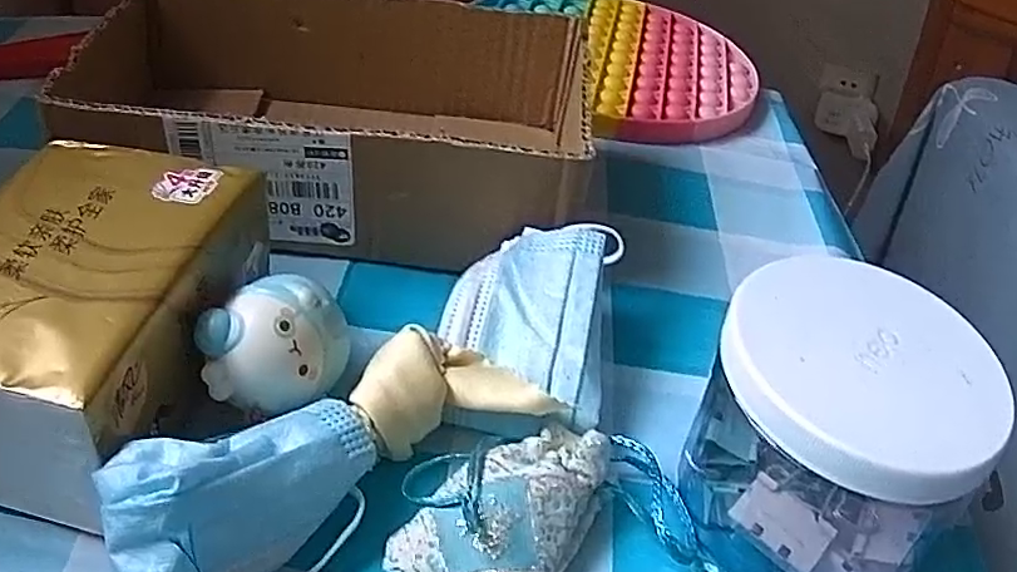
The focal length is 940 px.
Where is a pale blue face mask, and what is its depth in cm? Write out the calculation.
Pixel: (524, 304)
Edge pixels: (445, 307), (601, 329)
Span in the image = sqrt((601 - 445)^2 + (329 - 307)^2) = 158 px
Real span ≈ 5.5 cm
Distance from the camera = focal length * real span / span in the image = 940 * 5.5 / 158 = 32.7 cm
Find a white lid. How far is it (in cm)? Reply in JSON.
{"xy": [852, 365], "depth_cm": 24.9}
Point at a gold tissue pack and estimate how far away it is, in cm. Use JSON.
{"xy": [36, 343], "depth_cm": 26.0}
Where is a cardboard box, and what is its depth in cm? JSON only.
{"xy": [379, 156], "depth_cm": 34.9}
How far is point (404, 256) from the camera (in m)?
0.383
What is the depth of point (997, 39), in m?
0.875
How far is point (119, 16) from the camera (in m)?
0.416
